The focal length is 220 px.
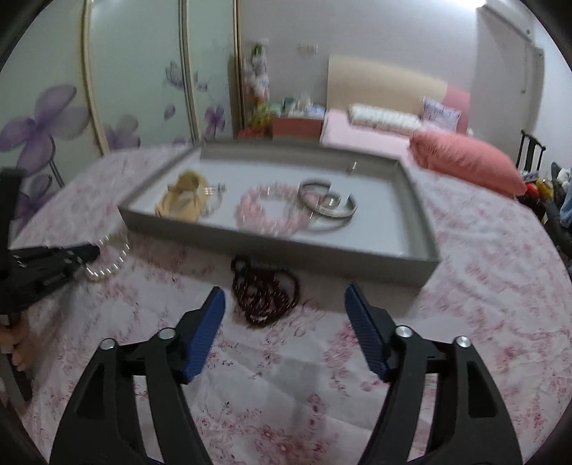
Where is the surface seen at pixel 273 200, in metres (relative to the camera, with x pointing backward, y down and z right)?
(-0.257, -0.038, -0.014)

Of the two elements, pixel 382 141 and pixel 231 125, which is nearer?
pixel 382 141

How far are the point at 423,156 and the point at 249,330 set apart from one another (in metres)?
1.340

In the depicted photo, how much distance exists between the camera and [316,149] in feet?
1.040

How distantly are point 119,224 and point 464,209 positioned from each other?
497mm

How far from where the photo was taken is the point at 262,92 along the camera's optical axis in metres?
1.740

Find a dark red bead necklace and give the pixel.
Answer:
[263,290]

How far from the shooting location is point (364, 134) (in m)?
1.373

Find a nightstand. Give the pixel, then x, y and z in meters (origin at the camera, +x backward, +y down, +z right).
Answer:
(297,125), at (-1.749, -0.920, 0.100)

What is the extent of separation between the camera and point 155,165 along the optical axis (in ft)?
1.184

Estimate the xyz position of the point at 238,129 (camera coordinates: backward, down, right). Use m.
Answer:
(-2.122, -1.085, -0.492)

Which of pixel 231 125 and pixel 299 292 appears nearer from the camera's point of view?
pixel 299 292

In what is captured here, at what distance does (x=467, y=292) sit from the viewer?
155mm

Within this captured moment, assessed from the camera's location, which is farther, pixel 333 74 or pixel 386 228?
pixel 333 74

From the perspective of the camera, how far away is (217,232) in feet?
0.574

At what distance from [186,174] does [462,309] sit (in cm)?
32.3

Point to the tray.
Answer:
(286, 247)

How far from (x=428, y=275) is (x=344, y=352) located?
0.093 m

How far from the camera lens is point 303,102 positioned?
179.4 cm

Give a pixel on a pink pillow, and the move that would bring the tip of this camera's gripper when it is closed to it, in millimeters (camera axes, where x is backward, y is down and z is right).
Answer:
[465,161], offset (-650, -387, 887)

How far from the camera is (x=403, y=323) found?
142 mm
